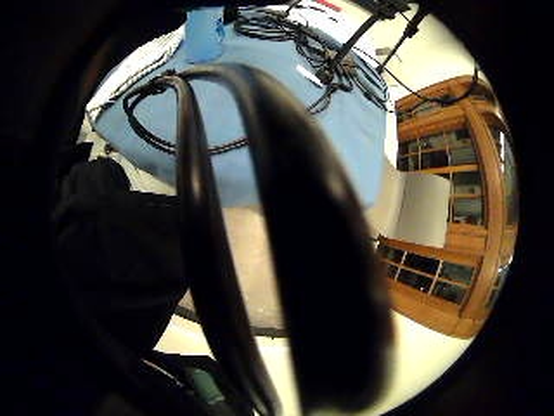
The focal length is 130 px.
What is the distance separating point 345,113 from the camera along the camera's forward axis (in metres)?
0.199

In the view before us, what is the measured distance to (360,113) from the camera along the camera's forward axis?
8.38 inches

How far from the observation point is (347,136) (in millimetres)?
196

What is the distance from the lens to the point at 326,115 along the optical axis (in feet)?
0.609

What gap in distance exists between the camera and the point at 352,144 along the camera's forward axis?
19.9cm

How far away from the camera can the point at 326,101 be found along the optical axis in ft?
0.609

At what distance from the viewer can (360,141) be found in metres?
0.206

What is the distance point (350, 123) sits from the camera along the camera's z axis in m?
0.201

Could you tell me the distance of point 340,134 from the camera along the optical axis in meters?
0.192
